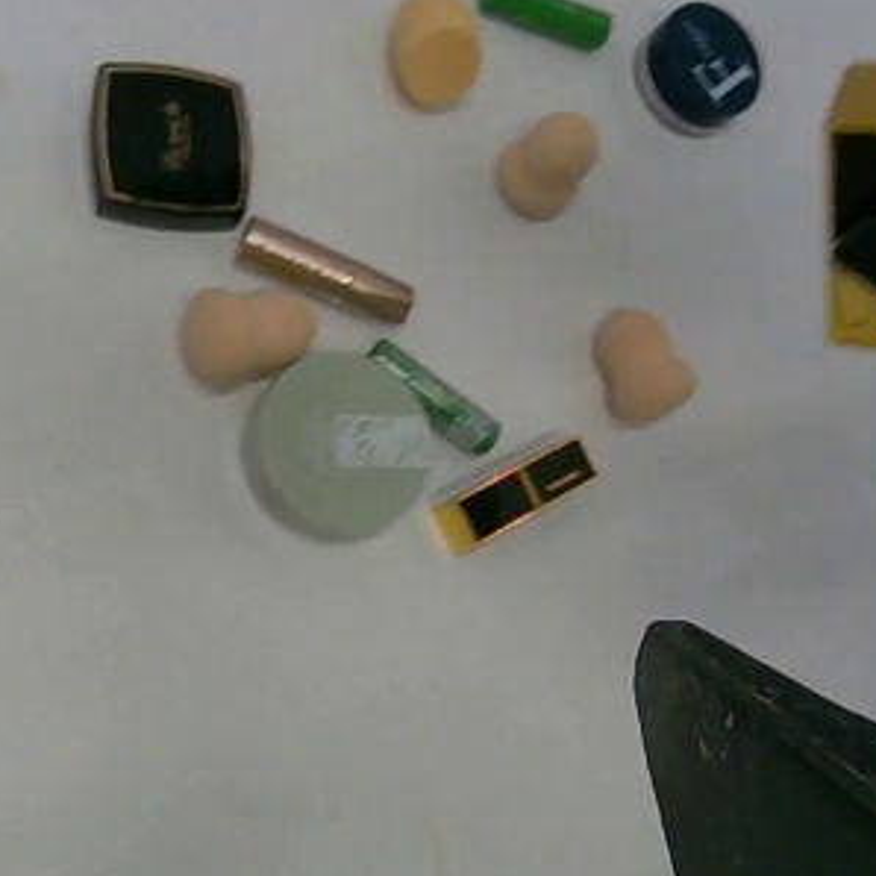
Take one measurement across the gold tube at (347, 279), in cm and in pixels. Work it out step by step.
True size ~ 7.8 cm
Edge pixels: (243, 238), (410, 305)
Apparent size = sqrt((410 - 243)**2 + (305 - 238)**2) = 180 px
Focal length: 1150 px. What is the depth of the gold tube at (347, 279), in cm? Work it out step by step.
Distance from the camera = focal length * true size / apparent size = 1150 * 7.8 / 180 = 49.8 cm
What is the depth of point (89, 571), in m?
0.452
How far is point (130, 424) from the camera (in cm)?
46.8
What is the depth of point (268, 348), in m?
0.466
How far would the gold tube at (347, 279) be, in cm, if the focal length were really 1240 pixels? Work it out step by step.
Distance from the camera = focal length * true size / apparent size = 1240 * 7.8 / 180 = 53.7 cm
